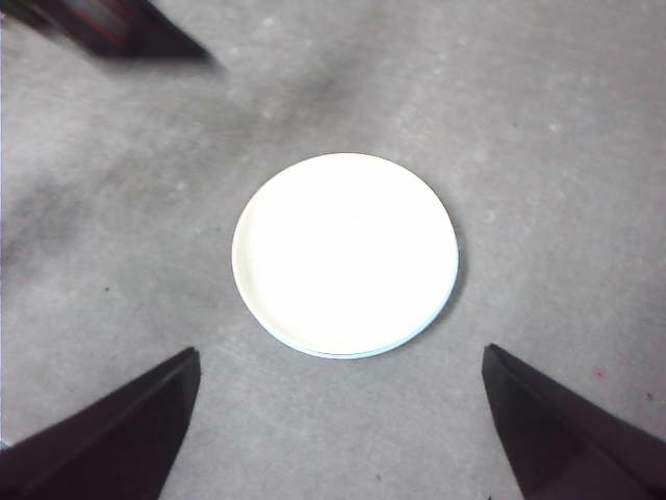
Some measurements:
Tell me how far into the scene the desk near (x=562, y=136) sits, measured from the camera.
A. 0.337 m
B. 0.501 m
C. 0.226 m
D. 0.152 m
B.
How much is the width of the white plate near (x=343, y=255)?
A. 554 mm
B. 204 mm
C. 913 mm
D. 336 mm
B.
